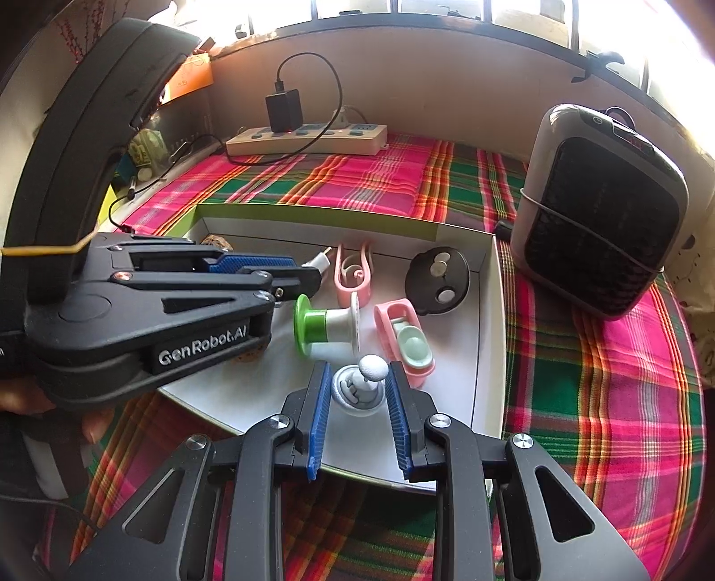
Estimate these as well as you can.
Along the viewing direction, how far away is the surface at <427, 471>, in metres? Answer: Approximately 0.064 m.
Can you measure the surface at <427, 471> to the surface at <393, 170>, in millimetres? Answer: Approximately 305 mm.
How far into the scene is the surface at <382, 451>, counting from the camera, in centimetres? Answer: Approximately 11.6 cm.
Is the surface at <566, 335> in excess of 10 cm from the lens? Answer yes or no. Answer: Yes.
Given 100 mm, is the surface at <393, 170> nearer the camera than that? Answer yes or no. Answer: No.
